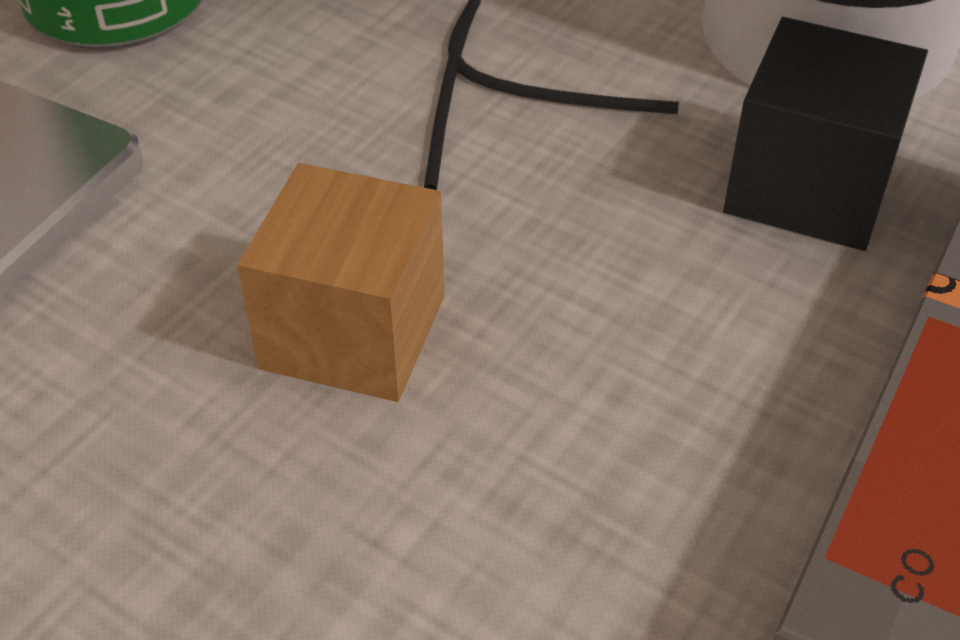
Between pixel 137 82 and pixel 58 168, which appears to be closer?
pixel 58 168

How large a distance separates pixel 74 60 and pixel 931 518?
320mm

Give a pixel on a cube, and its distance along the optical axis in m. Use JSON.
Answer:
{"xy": [345, 280], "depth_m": 0.319}

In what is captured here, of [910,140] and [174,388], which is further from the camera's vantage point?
[910,140]

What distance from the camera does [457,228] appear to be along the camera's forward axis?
0.39 metres

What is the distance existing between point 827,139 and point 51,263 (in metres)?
0.23

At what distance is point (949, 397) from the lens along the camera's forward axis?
0.30m

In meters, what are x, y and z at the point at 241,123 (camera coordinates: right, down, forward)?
(-0.078, -0.064, 0.424)

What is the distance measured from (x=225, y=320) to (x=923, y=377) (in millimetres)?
187

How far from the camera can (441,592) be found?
0.31 m

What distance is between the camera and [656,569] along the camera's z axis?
1.020 feet

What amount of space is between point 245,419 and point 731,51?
0.690ft

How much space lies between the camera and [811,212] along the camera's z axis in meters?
0.38

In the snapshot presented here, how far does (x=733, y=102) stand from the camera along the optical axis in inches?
16.94

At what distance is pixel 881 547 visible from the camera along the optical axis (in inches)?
10.79

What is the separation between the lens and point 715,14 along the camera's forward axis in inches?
17.30

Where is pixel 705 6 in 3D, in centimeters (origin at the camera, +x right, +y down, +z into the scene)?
(7.9, -11.0, 45.4)

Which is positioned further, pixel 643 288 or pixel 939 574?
pixel 643 288
